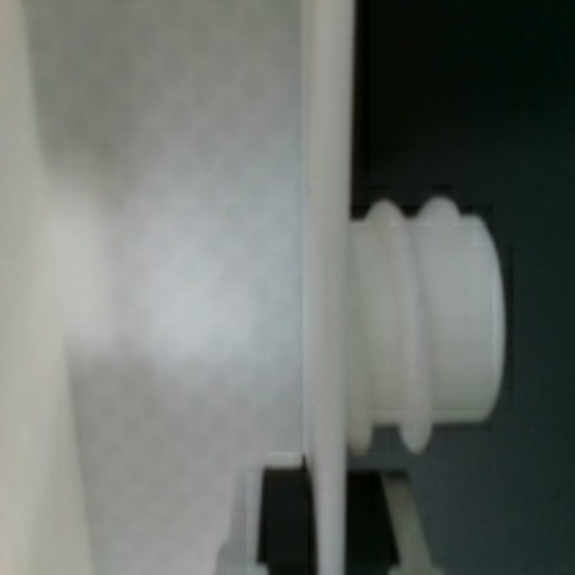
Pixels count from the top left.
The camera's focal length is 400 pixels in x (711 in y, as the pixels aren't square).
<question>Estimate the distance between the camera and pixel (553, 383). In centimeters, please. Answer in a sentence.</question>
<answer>Measured from the camera, pixel (553, 383) is 13.9 centimeters away.</answer>
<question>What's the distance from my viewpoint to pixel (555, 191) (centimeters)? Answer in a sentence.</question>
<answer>In camera coordinates, pixel (555, 191) has a depth of 12.7 centimeters.</answer>
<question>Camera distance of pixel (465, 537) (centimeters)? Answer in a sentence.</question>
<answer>From the viewpoint of this photo, pixel (465, 537) is 14.9 centimeters away.</answer>
